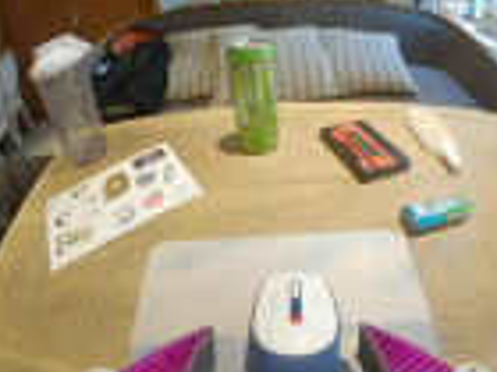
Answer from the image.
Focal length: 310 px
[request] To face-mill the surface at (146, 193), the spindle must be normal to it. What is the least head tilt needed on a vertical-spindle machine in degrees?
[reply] 0
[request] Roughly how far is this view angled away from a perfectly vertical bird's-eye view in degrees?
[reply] 50
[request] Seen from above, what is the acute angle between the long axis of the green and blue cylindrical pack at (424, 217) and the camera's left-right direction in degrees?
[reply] 4
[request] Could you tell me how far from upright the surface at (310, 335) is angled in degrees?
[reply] 88
